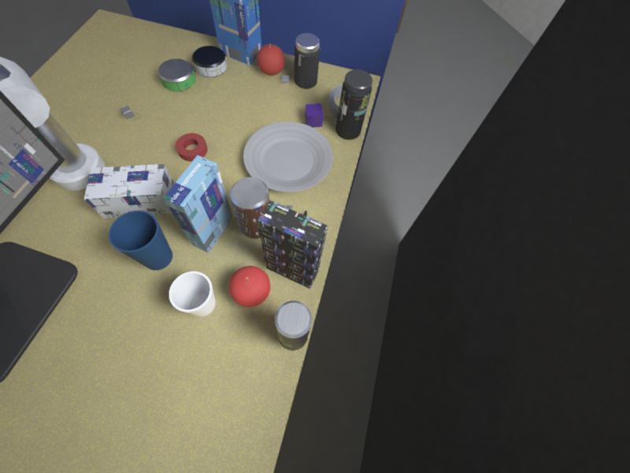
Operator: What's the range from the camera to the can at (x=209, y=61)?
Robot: About 83.7 centimeters.
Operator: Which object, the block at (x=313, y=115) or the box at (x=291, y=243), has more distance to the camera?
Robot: Farther: the block
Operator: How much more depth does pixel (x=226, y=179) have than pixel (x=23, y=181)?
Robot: Approximately 18.7 centimeters.
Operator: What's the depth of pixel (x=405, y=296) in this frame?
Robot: That's 127.7 centimeters.
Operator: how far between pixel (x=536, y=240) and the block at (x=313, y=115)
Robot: Estimated: 52.0 centimeters.
